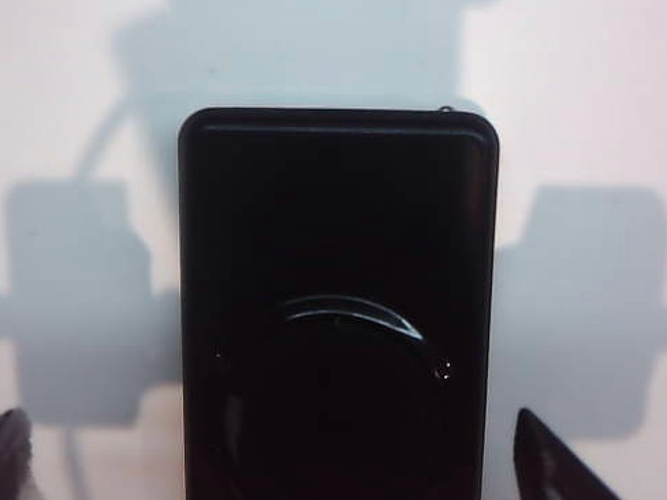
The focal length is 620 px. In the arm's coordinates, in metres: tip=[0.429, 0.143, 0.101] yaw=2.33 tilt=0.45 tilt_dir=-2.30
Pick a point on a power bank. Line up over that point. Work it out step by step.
Power bank: at (338, 305)
Where the gripper would land: (296, 331)
Offset right in the picture ~ 0.008 m
Offset up in the picture ~ 0.006 m
Picture right, in the arm's axes = (cos(yaw), sin(yaw)) = (cos(2.33), sin(2.33)) = (-0.688, 0.725)
Picture up, in the arm's axes = (-sin(yaw), cos(yaw)) = (-0.725, -0.688)
Move = offset right * picture right + offset up * picture up = 0.008 * (-0.688, 0.725) + 0.006 * (-0.725, -0.688) = (-0.010, 0.002) m
New position = tip + move = (0.429, 0.143) + (-0.010, 0.002) = (0.419, 0.145) m
Distance to move = sqrt((-0.010)**2 + 0.002**2) = 0.010 m
Lined up before moving (within 0.02 m)? 0.010 < 0.02, so yes
